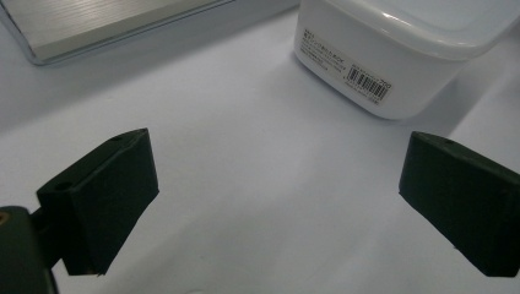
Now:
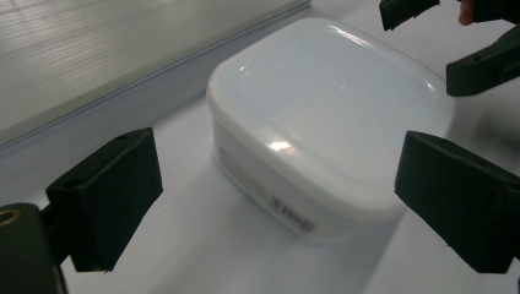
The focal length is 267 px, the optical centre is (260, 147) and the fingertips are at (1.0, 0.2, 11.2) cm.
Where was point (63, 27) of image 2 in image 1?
out of view
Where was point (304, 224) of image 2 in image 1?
[378, 90]
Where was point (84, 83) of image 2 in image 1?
out of view
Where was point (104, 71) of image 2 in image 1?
out of view
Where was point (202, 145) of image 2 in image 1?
[283, 47]
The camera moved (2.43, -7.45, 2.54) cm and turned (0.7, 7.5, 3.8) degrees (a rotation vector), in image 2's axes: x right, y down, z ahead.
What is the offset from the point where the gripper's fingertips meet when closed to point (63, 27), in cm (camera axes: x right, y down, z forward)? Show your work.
Match in image 1: out of view, so can't triangulate
Estimated depth ≈ 21.8 cm
Right of the camera ≈ -16.3 cm
Down from the camera ≈ -9.9 cm
Offset = (right, down, depth) − fingertips = (-16.3, -9.9, 21.8) − (1.0, 0.2, 11.2) = (-17.3, -10.1, 10.6) cm
Between the fingers? no
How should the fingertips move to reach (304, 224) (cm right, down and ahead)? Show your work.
Match in image 1: (378, 90)
Lens distortion: small
Without the rotation = (378, 90) rotated by (-0.7, -7.5, -3.8) degrees = (334, 90)
Shift in y = 90 − 224 = -134 px
Pixels from centre = 90 − 147 = -57 px
Depth = (focal length × move down − pixels from centre × move ahead) ÷ shift = (267 × (-7.45) − (-57) × 2.54) ÷ (-134) = (-1989.15 − (-144.78)) ÷ (-134) = -1844.37 ÷ (-134) = 13.8 cm
Right of the camera = (x − centre x) × depth ÷ focal length = (304 − 260) × 13.8 ÷ 267 = 2.3 cm
Down from the camera = (y − centre y) × depth ÷ focal length = (224 − 147) × 13.8 ÷ 267 = 4.0 cm
Offset = (right, down, depth) − fingertips = (2.3, 4.0, 13.8) − (1.0, 0.2, 11.2) = (1.3, 3.8, 2.6) cm
Between the fingers? no
